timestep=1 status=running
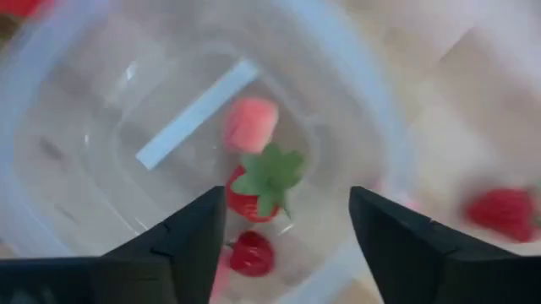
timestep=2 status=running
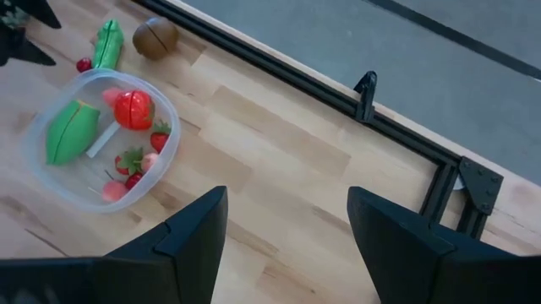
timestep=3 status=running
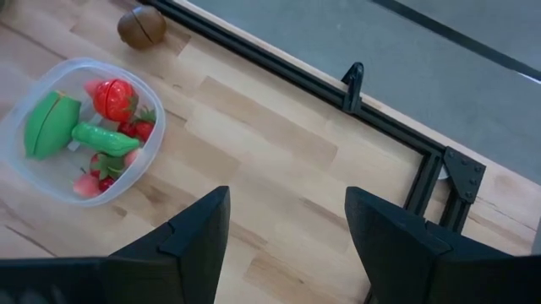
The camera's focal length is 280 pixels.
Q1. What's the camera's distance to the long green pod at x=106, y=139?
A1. 13.0 inches

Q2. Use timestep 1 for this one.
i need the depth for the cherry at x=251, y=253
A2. 6.3 inches

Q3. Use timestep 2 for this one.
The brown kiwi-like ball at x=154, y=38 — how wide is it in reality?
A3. 2.6 inches

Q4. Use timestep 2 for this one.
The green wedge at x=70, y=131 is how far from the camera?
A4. 13.4 inches

